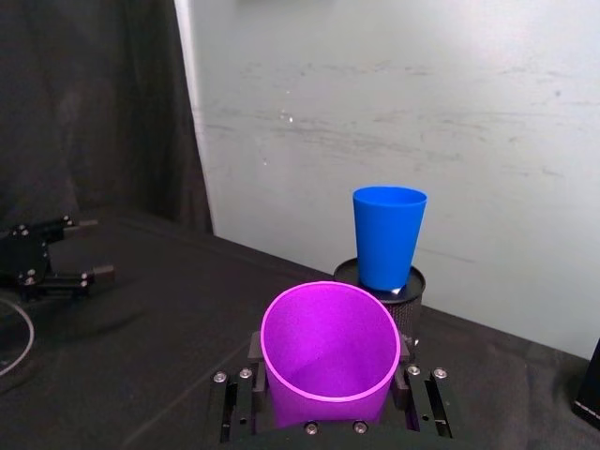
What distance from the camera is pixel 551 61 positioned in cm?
53.0

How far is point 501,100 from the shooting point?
1.914 ft

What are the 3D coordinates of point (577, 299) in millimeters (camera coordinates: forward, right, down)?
(607, 461, 123)

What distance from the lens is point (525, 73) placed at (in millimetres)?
553

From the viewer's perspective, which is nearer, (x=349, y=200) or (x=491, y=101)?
(x=491, y=101)

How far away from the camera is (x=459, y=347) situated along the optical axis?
0.40 meters

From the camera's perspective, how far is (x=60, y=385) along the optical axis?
0.35 m

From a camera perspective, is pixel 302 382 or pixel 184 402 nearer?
pixel 302 382

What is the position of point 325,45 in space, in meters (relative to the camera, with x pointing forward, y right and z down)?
(0.741, 0.053, -0.364)

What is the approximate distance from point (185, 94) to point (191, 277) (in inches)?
24.66

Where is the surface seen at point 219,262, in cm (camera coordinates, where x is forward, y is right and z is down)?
(58.9, -12.7, 5.9)

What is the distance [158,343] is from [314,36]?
25.52 inches

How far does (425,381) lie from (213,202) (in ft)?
3.43

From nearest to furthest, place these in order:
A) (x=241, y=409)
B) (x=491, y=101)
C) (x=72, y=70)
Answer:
(x=241, y=409)
(x=491, y=101)
(x=72, y=70)

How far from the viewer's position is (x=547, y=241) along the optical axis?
60.6cm

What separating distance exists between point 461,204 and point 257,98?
530 mm

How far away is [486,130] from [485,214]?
14.6 cm

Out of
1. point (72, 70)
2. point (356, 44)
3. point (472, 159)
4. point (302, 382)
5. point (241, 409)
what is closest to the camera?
point (241, 409)

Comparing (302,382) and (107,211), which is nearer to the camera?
(302,382)

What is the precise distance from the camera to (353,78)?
725 mm

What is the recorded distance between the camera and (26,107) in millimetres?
717

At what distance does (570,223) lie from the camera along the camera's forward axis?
57.8cm

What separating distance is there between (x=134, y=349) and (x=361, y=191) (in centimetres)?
29.5
